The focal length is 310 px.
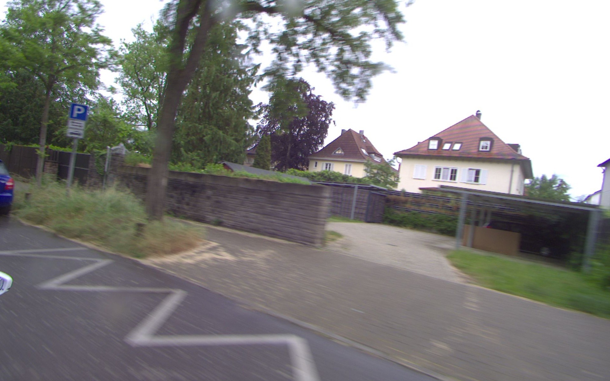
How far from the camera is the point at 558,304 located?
6.08 meters

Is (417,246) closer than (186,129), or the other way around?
(417,246)

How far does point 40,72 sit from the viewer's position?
9947mm

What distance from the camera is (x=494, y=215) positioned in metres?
19.9

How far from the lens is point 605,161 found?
31605mm

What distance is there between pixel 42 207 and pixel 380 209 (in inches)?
772

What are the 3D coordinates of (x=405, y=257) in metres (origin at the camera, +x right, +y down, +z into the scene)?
(2.89, 1.66, 9.16)

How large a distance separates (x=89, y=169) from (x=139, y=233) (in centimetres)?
1170

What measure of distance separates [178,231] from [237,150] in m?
19.3

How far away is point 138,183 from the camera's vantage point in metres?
13.2

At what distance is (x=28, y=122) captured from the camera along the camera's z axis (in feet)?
75.7

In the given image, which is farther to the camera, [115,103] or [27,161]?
[115,103]

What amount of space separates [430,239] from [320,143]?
120ft

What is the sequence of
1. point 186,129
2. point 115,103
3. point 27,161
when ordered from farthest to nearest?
point 115,103
point 186,129
point 27,161

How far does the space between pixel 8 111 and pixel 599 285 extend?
3404cm

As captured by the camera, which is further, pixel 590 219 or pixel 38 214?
pixel 590 219

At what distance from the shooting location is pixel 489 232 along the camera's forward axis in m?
14.6

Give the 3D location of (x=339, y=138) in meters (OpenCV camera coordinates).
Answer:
(5.36, -9.34, 50.11)

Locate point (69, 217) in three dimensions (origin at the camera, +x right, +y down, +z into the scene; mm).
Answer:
(-5823, 430, 7708)

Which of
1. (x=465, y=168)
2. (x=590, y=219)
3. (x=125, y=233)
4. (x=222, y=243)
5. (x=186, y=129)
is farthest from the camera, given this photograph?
(x=465, y=168)

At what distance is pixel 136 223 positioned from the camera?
6.95 meters

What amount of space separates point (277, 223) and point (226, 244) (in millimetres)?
2083

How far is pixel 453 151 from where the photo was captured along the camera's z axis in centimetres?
3510
